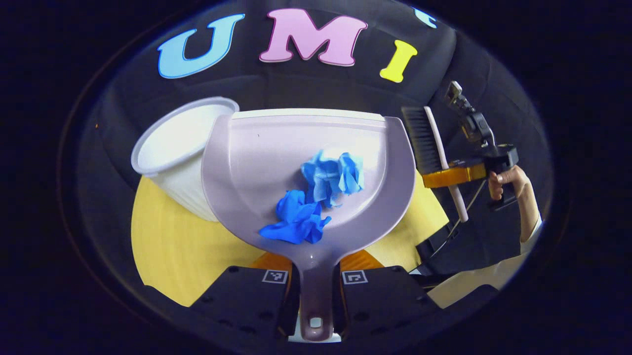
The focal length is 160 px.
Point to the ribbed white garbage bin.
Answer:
(173, 148)

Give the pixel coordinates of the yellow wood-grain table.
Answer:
[168, 246]

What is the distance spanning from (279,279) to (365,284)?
0.045m

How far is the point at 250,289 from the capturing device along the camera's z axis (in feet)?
0.174

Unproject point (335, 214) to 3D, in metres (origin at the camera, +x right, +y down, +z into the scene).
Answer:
(0.019, 0.038, 0.141)

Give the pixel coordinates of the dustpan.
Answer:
(256, 162)

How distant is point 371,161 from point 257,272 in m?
0.140

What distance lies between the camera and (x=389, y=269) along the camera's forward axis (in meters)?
0.069

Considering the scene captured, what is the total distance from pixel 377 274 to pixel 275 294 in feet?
0.182

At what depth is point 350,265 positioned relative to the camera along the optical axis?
8.6 centimetres

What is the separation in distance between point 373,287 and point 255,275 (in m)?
0.063

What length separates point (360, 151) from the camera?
0.470 feet

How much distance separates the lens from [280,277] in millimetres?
67

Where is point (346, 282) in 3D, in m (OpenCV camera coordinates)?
(0.016, 0.061, 0.063)

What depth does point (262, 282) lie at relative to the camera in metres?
0.060

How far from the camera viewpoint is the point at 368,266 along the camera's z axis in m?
0.083

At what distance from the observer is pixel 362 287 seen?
0.057 meters
